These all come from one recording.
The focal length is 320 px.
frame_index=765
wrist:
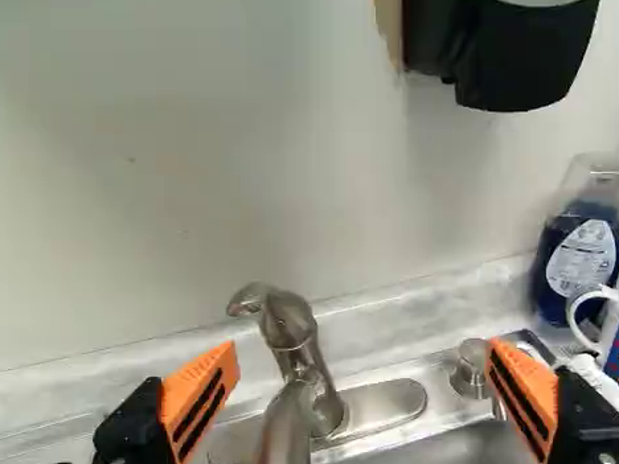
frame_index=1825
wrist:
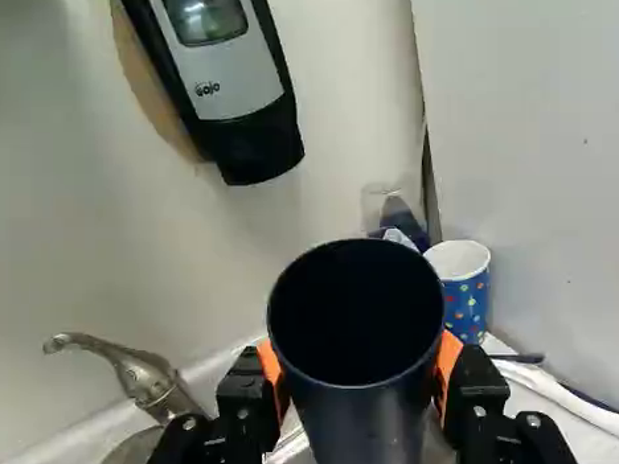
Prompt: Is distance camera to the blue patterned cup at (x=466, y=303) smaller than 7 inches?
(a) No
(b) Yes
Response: a

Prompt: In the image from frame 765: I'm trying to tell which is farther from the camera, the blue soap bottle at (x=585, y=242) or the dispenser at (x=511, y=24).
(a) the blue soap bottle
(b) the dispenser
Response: a

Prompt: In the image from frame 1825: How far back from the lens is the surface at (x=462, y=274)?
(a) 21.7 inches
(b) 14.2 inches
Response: b

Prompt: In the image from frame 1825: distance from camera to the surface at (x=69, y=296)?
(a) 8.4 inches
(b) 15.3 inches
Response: b

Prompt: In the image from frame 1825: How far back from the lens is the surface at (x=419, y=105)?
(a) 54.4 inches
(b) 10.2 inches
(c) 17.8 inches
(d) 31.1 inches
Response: c

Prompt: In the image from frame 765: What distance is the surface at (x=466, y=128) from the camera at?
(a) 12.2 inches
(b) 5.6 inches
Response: a

